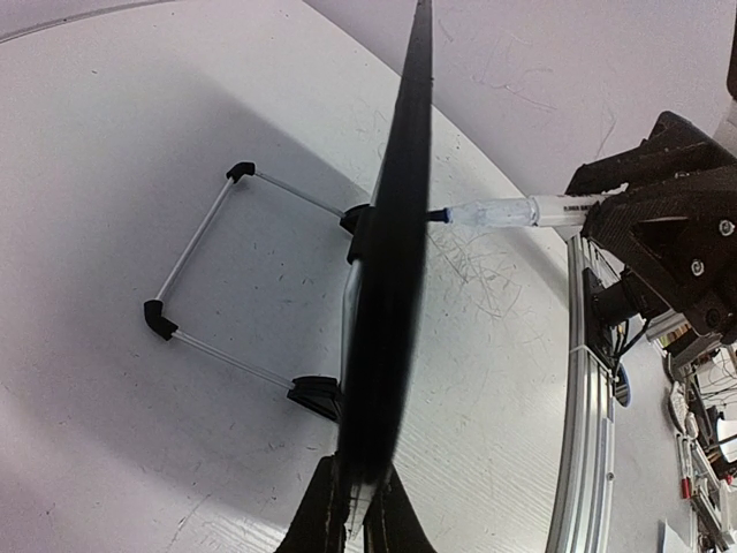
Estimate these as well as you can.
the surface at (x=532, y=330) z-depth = 44.5 cm
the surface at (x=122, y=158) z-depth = 25.8 cm
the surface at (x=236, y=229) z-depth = 28.7 cm
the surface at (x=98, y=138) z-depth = 25.2 cm
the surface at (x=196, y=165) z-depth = 29.5 cm
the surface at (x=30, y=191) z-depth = 20.1 cm
